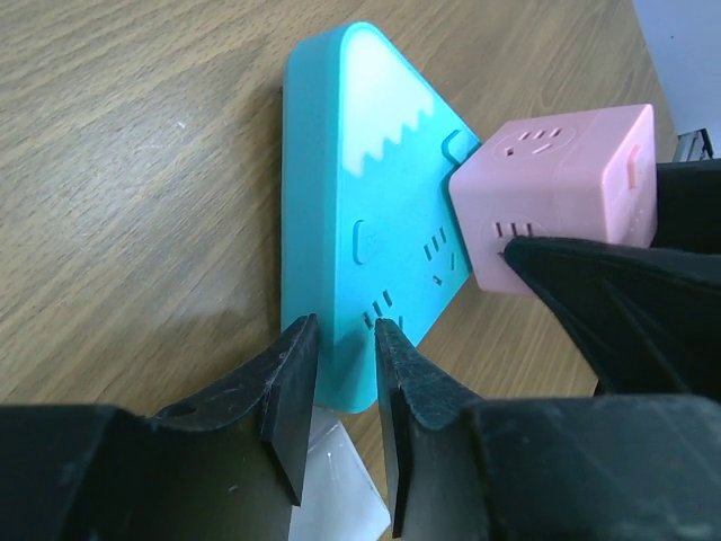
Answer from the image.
distance from camera to pixel <282, 249>, in inches?
Around 7 inches
Estimate the true distance between pixel <578, 91> and pixel <425, 26>. [inches]
Around 7 inches
Between pixel <462, 107> and pixel <282, 249>, how far is it, in inches?
Around 6 inches
From this vantage point, how far off is pixel <489, 228>, in inches?
Around 7 inches
